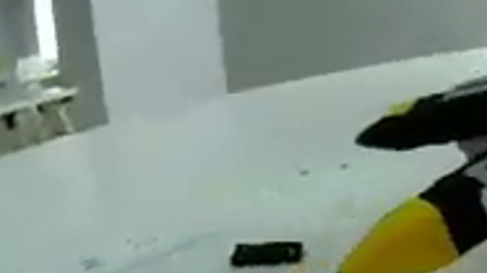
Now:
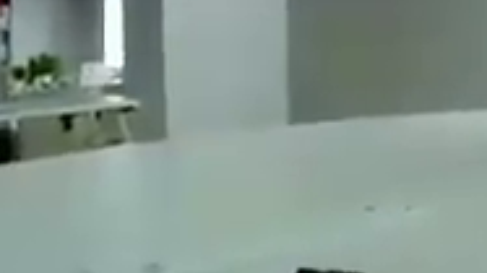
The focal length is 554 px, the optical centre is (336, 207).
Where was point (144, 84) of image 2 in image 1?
[80, 72]
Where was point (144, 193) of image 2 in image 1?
[83, 186]
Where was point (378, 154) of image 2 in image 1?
[313, 116]
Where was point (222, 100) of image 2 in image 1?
[159, 78]
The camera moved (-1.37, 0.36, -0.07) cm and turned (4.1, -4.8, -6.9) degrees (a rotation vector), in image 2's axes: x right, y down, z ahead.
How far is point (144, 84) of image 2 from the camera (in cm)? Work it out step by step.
In image 1: (80, 72)
Lens distortion: too large to triangulate
Estimated depth ≈ 266.2 cm
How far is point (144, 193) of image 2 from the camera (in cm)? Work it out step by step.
In image 1: (83, 186)
Lens distortion: too large to triangulate
Estimated depth ≈ 55.8 cm
